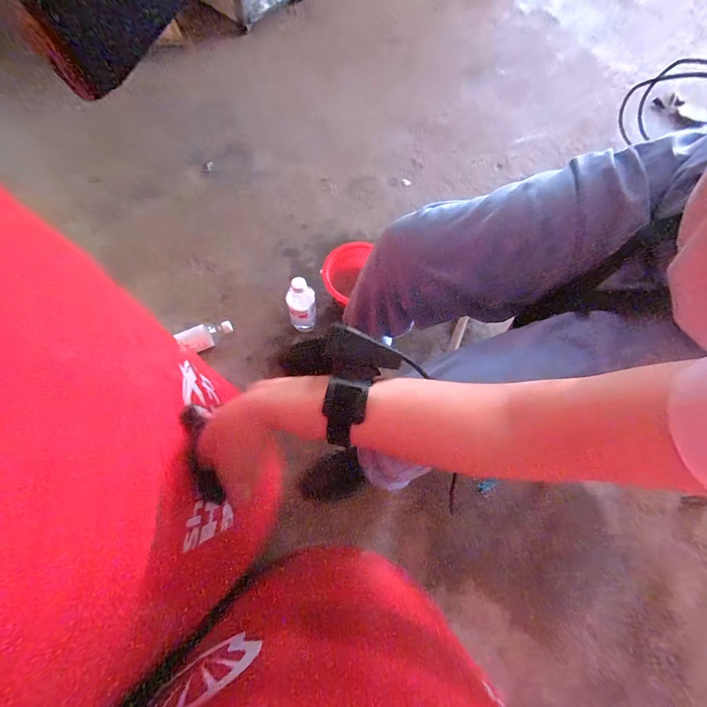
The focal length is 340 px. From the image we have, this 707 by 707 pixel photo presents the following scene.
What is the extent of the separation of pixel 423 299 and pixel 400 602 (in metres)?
0.737

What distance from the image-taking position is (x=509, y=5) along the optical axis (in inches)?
68.97

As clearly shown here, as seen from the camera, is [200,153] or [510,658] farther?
[200,153]

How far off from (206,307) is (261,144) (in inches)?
23.56

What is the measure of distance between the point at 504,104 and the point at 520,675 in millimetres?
2241

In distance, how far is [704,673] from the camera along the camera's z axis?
747 mm

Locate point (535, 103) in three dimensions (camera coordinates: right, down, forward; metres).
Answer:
(0.951, -1.311, 1.772)

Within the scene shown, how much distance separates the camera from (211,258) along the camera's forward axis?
1036 mm

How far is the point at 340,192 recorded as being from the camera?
1196 millimetres

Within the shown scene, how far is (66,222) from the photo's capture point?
33.82 inches

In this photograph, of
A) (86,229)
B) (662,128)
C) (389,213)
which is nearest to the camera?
(86,229)

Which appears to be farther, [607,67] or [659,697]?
[607,67]

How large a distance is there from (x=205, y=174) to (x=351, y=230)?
0.501 meters

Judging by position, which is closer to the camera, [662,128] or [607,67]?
[662,128]

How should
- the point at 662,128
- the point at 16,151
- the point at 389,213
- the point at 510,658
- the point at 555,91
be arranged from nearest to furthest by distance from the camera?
the point at 16,151 → the point at 510,658 → the point at 389,213 → the point at 662,128 → the point at 555,91

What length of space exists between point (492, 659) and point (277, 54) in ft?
5.759

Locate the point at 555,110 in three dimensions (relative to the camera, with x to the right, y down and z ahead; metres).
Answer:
(1.075, -1.291, 1.798)

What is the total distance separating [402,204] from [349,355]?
0.692 m

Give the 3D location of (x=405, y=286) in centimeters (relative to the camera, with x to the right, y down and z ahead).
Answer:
(8.0, -10.2, 52.0)

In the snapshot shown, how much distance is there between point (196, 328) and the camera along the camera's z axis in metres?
0.907

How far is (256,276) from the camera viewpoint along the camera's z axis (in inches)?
43.19

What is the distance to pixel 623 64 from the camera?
1.862m

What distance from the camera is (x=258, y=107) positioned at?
106.8 centimetres
